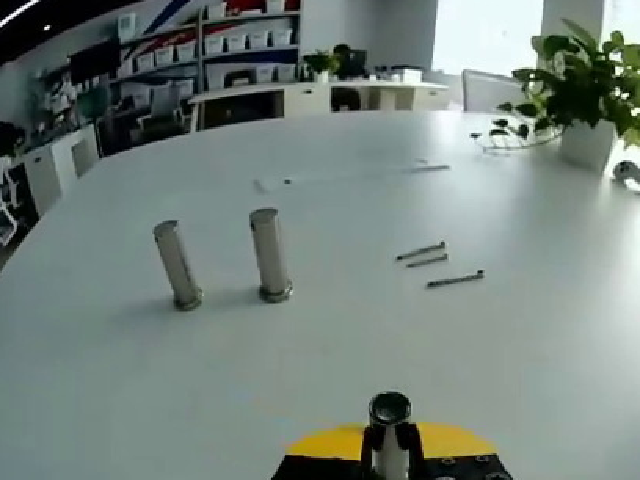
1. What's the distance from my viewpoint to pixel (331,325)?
about 214 millimeters
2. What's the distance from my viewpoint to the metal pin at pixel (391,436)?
about 93 millimeters
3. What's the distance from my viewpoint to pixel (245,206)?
about 391 millimeters
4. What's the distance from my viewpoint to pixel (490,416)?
about 140 millimeters
